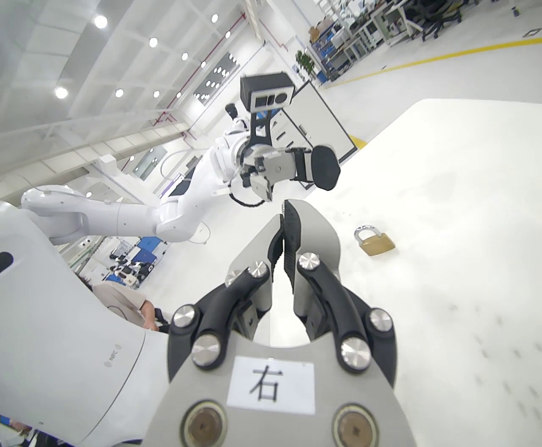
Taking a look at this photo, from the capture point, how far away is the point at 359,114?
10.067 ft

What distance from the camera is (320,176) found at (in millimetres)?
269

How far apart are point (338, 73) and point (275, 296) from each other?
252.81 inches

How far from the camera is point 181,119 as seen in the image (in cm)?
594.5

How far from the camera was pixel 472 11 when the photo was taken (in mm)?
2617

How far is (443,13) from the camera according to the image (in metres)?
2.905

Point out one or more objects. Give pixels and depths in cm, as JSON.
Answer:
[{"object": "brass padlock", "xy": [374, 241], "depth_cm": 31.0}]

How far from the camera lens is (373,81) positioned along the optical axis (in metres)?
3.692

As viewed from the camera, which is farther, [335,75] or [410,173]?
[335,75]

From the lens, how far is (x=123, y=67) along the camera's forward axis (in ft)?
12.902

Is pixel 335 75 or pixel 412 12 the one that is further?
pixel 335 75

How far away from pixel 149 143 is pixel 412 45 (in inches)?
251.40

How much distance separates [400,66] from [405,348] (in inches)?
169.37

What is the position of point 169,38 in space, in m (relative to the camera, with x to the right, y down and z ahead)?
(-2.377, -3.904, 4.278)

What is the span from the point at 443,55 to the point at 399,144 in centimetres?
319.7

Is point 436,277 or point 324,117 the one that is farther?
point 324,117

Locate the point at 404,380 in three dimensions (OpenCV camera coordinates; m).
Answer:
(0.133, 0.174, 0.194)

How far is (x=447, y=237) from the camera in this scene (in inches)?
10.17
